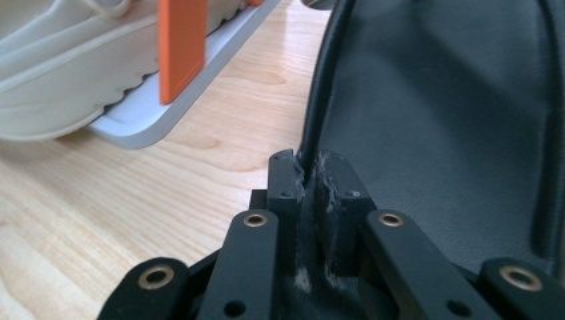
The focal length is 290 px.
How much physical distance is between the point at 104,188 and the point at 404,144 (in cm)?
15.9

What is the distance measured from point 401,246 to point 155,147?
153 millimetres

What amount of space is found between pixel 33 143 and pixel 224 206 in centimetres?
15.3

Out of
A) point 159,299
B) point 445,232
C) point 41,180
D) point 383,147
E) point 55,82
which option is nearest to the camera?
point 159,299

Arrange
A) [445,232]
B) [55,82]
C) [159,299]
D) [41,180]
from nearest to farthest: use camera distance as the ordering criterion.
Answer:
1. [159,299]
2. [445,232]
3. [55,82]
4. [41,180]

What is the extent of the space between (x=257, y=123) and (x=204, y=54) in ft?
0.196

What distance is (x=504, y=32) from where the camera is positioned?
16.2cm

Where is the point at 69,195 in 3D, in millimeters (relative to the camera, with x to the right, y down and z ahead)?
(-121, 20, 164)

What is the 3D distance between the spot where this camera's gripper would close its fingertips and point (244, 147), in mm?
59

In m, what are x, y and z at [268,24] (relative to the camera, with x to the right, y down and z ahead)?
(-0.010, -0.105, 0.224)

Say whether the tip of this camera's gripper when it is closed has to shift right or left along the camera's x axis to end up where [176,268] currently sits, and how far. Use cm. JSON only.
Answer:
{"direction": "left", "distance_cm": 3.0}

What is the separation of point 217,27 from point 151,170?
119mm

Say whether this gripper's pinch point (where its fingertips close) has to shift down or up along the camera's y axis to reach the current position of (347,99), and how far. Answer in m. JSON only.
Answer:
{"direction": "up", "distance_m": 0.039}

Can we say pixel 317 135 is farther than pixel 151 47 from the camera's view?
No

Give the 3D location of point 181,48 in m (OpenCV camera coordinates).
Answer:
(-0.058, -0.064, 0.167)

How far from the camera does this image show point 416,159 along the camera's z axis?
0.382 ft

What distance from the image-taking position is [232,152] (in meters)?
0.160

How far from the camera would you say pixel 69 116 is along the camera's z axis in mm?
164

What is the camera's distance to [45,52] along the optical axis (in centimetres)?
14.5

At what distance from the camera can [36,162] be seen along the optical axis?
0.603 feet

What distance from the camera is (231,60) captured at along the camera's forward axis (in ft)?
0.679

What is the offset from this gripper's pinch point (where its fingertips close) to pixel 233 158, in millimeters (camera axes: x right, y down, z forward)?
(-35, -7, 46)

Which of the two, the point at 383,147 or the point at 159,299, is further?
the point at 383,147

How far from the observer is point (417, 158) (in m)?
0.117

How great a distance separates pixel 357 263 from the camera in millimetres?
78

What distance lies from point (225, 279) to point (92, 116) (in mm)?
166
